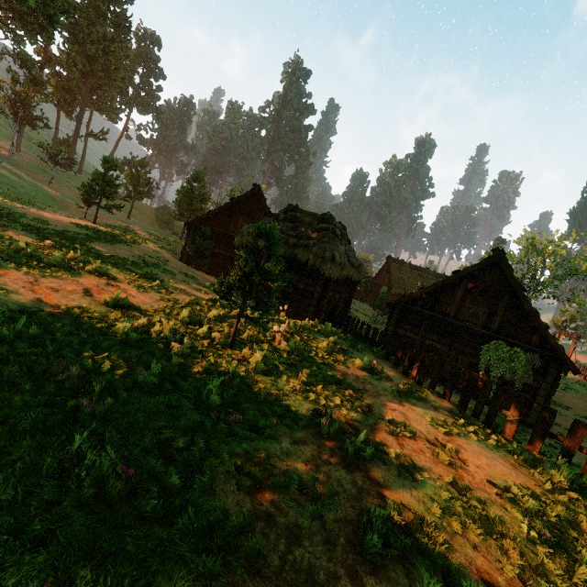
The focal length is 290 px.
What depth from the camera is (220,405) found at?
17.5ft

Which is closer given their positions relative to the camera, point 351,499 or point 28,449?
point 28,449

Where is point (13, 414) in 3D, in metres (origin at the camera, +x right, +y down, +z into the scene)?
(-3.53, 1.52, 3.70)

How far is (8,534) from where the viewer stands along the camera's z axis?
2.43m

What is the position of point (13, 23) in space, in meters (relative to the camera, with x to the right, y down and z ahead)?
(-27.69, -26.69, 29.00)

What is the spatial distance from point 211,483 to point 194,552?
31.1 inches

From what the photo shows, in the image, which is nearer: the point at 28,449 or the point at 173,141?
the point at 28,449

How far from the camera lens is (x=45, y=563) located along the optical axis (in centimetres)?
231

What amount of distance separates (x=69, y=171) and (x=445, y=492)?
6216 centimetres

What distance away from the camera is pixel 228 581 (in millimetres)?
2666

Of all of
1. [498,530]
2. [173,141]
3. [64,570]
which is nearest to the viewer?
[64,570]

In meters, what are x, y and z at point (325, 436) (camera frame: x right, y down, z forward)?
(0.57, 2.59, 5.33)

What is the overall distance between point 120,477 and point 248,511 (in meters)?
1.45

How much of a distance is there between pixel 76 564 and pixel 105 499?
0.60 metres

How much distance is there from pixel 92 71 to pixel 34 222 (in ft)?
143

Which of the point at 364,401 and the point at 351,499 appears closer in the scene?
the point at 351,499

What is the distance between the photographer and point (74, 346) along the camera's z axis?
18.7ft

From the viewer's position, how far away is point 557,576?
153 inches

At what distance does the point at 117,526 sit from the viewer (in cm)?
280

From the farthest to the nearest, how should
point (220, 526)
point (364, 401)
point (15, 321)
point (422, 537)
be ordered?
point (364, 401)
point (15, 321)
point (422, 537)
point (220, 526)

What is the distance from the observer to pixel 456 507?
4555 mm

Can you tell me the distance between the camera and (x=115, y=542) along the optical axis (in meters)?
2.63

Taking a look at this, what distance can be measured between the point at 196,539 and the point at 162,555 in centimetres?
31
